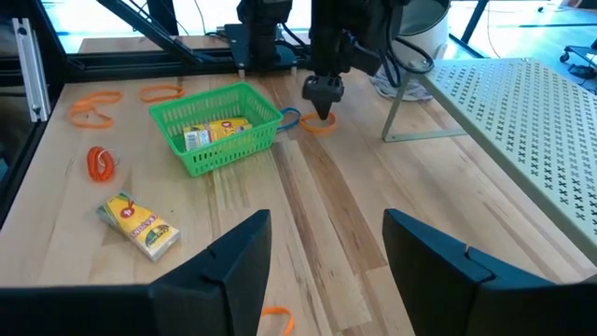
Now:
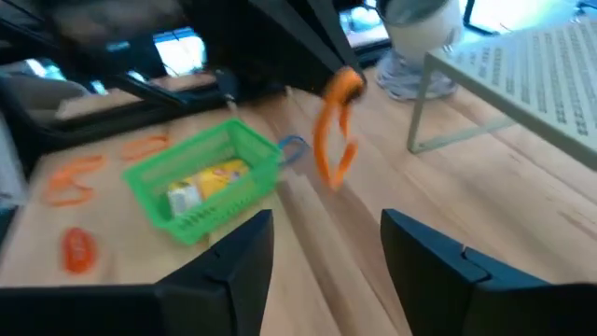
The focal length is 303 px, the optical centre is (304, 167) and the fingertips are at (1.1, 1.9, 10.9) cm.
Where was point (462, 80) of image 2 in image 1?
[433, 92]
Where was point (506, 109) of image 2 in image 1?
[462, 123]
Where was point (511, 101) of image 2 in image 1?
[466, 117]
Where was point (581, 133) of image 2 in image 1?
[508, 150]
